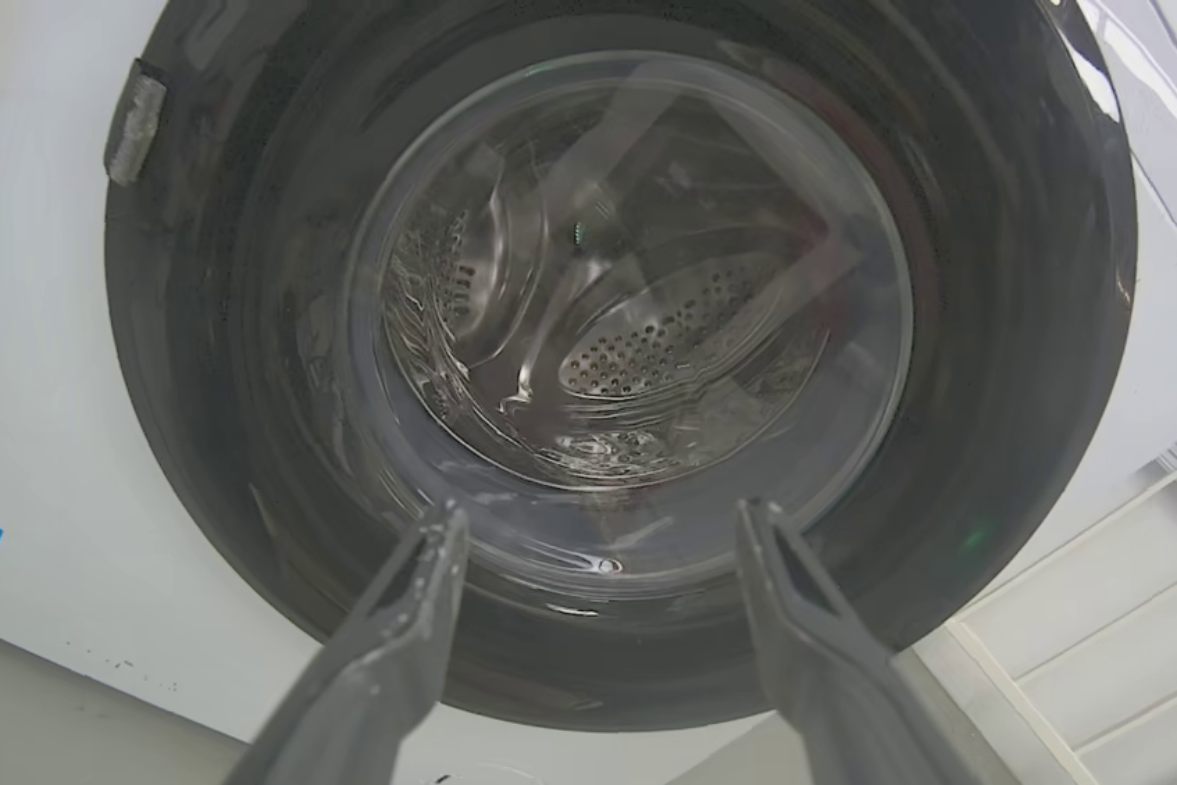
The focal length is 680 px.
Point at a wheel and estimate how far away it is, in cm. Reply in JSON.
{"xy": [602, 266], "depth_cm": 41.0}
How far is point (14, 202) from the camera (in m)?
0.323
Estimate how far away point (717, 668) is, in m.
0.463
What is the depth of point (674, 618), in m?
0.458
